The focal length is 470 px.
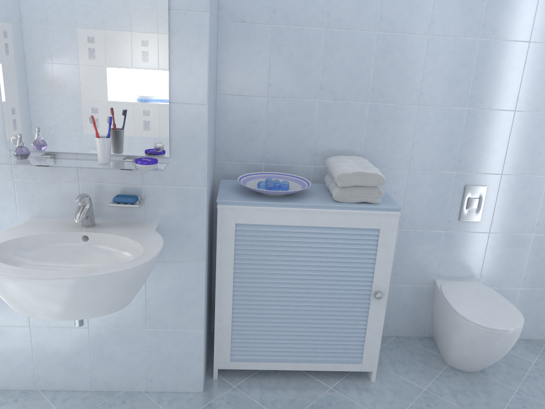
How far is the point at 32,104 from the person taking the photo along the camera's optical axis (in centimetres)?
178

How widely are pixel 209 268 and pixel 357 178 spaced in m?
0.85

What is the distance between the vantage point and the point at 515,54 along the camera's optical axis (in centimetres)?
232

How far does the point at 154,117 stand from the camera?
1822mm

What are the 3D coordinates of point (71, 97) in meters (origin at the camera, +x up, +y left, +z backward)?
(0.41, 0.76, -1.78)

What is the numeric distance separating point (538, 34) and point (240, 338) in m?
2.07

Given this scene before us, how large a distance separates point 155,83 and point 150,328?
107 cm

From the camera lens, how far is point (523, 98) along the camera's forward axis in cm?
239

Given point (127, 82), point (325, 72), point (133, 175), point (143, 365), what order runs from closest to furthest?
point (127, 82)
point (133, 175)
point (143, 365)
point (325, 72)

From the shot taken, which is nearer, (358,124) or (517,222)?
(358,124)

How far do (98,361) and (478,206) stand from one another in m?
2.07

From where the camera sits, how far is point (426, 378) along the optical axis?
95.2 inches

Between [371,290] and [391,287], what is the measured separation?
511 millimetres

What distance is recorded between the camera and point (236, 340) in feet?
7.42

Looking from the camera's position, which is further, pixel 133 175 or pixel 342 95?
pixel 342 95

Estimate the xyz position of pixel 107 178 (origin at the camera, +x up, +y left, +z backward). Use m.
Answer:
(0.11, 0.66, -1.89)

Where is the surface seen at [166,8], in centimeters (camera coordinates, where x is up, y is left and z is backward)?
(71, 38, -171)

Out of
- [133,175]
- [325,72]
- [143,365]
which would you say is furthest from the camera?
[325,72]

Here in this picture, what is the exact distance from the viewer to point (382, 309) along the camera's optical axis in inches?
88.5

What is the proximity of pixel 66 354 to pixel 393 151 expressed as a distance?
6.06 feet

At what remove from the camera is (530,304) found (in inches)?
109

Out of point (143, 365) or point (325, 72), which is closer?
point (143, 365)

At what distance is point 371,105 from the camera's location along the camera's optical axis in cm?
236
